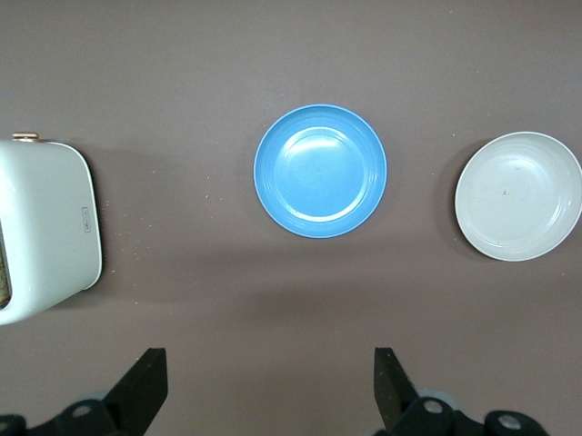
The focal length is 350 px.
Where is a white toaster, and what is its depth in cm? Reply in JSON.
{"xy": [45, 228], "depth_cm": 43.3}
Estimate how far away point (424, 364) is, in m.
0.596
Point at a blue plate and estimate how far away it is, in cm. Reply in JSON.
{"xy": [320, 172], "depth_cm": 54.2}
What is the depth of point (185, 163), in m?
0.546
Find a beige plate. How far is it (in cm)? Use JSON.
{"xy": [518, 196], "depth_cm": 53.8}
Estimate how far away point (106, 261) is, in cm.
56.9
